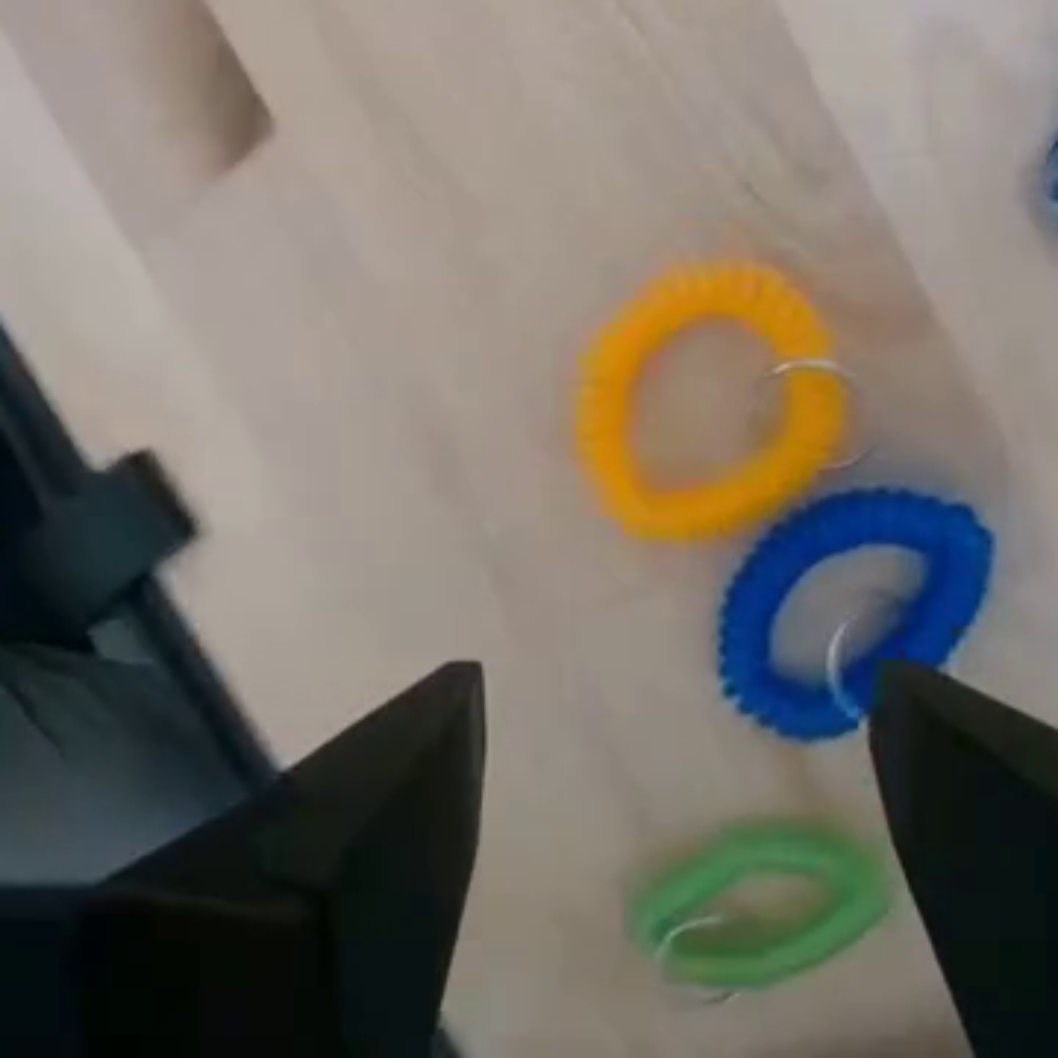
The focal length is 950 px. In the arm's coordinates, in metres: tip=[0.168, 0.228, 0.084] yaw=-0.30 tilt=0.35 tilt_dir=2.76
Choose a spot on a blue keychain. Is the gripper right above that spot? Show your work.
Blue keychain: at (853, 612)
Spot straight below the gripper: (773, 512)
Error right in the image: about 0.016 m
Error up in the image: about -0.019 m
Image right, in the arm's axes = (cos(yaw), sin(yaw)) = (cos(-0.30), sin(-0.30)) = (0.955, -0.296)
Image up, in the arm's axes = (-sin(yaw), cos(yaw)) = (0.296, 0.955)
Move = error right * image right + error up * image up = 0.016 * (0.955, -0.296) + (-0.019) * (0.296, 0.955) = (0.010, -0.023) m
Target = tip + move = (0.168, 0.228) + (0.010, -0.023) = (0.178, 0.205) m
Distance to move = sqrt(0.010^2 + (-0.023)^2) = 0.025 m
Lined up (within 0.02 m)? 0.025 >= 0.02, so no
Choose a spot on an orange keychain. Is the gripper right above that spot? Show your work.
Orange keychain: at (697, 398)
Spot straight below the gripper: (773, 512)
Error right in the image: about -0.016 m
Error up in the image: about 0.020 m
Image right, in the arm's axes = (cos(yaw), sin(yaw)) = (cos(-0.30), sin(-0.30)) = (0.955, -0.296)
Image up, in the arm's axes = (-sin(yaw), cos(yaw)) = (0.296, 0.955)
Move = error right * image right + error up * image up = -0.016 * (0.955, -0.296) + 0.020 * (0.296, 0.955) = (-0.009, 0.024) m
Target = tip + move = (0.168, 0.228) + (-0.009, 0.024) = (0.159, 0.252) m
Distance to move = sqrt((-0.009)^2 + 0.024^2) = 0.026 m
Lined up (within 0.02 m)? 0.026 >= 0.02, so no
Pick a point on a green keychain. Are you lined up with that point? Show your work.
Green keychain: at (756, 900)
Spot straight below the gripper: (773, 512)
Error right in the image: about 0.003 m
Error up in the image: about -0.087 m
Image right, in the arm's axes = (cos(yaw), sin(yaw)) = (cos(-0.30), sin(-0.30)) = (0.955, -0.296)
Image up, in the arm's axes = (-sin(yaw), cos(yaw)) = (0.296, 0.955)
Move = error right * image right + error up * image up = 0.003 * (0.955, -0.296) + (-0.087) * (0.296, 0.955) = (-0.023, -0.084) m
Target = tip + move = (0.168, 0.228) + (-0.023, -0.084) = (0.145, 0.144) m
Distance to move = sqrt((-0.023)^2 + (-0.084)^2) = 0.087 m
Lined up (within 0.02 m)? 0.087 >= 0.02, so no
